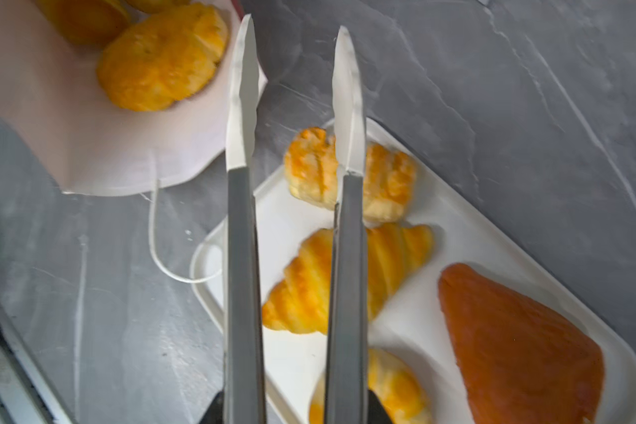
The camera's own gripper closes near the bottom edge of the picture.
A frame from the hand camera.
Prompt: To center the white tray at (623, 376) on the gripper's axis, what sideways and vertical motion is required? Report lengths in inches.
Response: right by 9.2in, down by 4.5in

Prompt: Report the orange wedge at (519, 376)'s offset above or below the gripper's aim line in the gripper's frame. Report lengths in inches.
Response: down by 3.6in

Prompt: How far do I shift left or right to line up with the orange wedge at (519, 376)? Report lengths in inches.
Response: right by 5.6in

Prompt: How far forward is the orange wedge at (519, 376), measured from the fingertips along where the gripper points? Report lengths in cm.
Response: around 8.3cm

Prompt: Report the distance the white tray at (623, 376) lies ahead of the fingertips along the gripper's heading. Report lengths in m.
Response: around 0.100m

